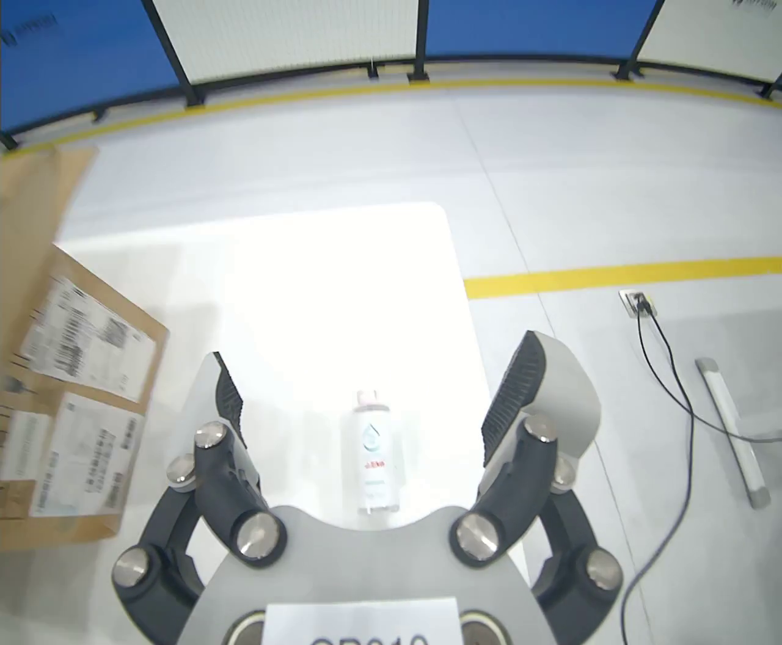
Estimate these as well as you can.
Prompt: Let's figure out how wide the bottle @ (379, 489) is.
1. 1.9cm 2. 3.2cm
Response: 2. 3.2cm

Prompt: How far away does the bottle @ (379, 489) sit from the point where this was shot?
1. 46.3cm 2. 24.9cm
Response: 2. 24.9cm

